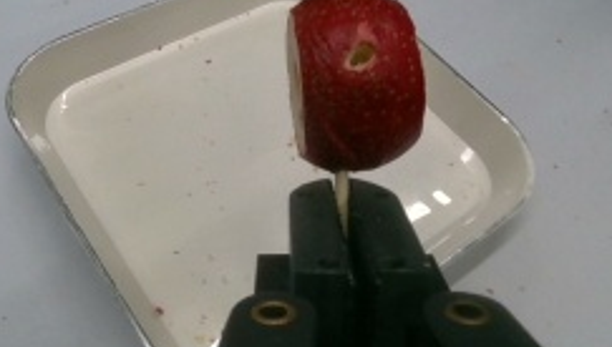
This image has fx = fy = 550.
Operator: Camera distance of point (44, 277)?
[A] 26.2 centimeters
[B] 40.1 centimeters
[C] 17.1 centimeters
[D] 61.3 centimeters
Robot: [C]
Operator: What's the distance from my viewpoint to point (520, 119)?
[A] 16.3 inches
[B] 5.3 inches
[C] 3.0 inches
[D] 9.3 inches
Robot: [D]
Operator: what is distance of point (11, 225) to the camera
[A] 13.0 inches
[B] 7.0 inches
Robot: [B]
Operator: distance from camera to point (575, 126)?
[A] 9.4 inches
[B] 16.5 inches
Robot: [A]
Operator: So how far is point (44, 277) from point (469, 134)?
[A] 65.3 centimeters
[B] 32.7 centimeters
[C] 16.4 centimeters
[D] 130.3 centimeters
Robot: [C]
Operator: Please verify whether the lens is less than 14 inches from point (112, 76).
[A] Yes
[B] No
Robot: [A]
